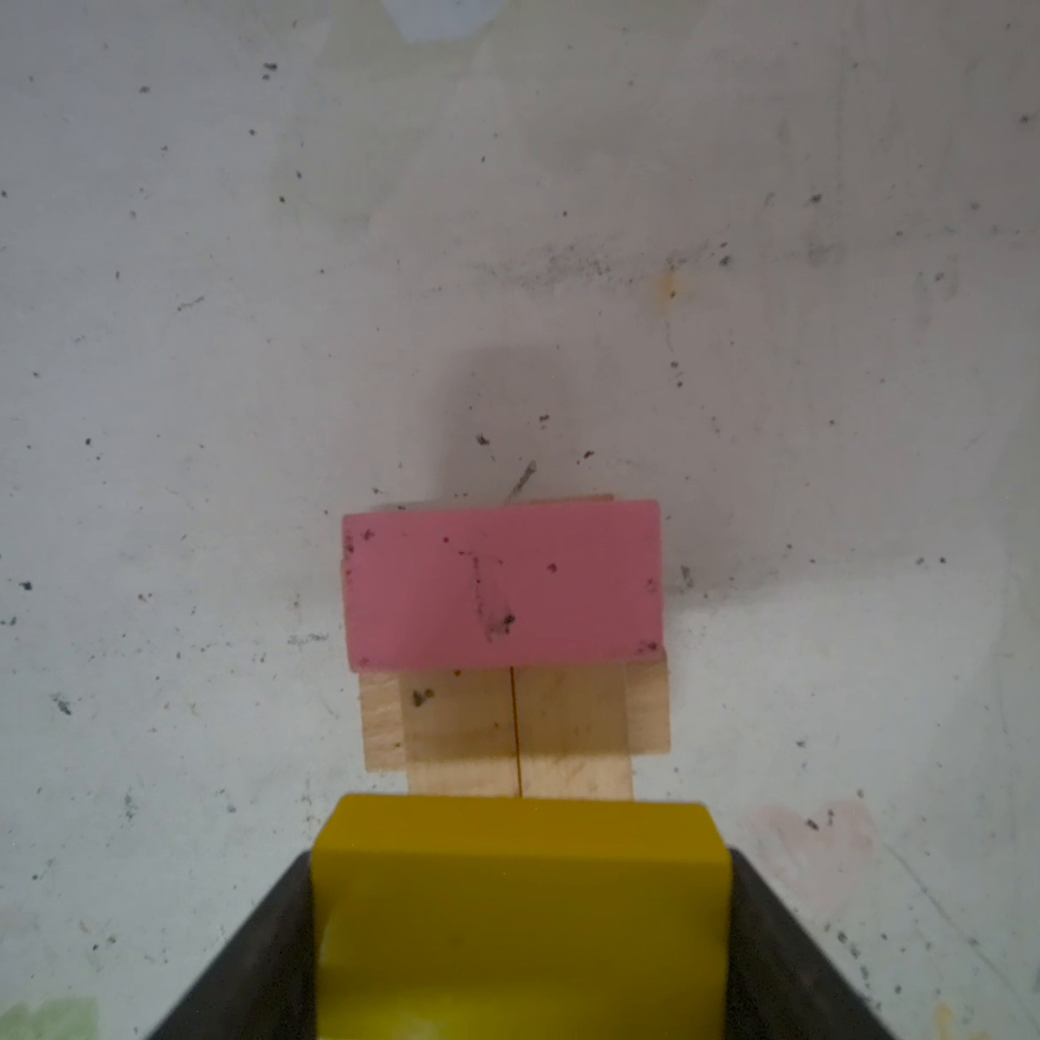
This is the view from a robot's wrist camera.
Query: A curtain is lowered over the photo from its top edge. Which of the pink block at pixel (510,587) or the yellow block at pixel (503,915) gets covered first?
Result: the pink block
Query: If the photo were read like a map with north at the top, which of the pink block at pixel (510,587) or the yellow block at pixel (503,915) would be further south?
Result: the yellow block
